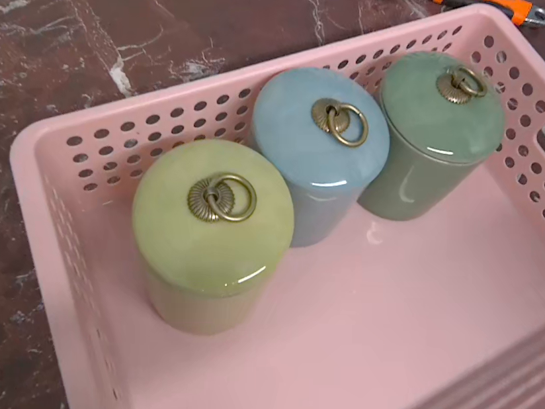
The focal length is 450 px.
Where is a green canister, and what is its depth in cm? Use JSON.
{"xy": [213, 218], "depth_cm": 20.4}
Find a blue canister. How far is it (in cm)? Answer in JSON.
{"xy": [319, 130], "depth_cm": 23.9}
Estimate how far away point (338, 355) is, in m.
0.281
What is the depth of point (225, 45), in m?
0.386
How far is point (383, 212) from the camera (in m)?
0.323
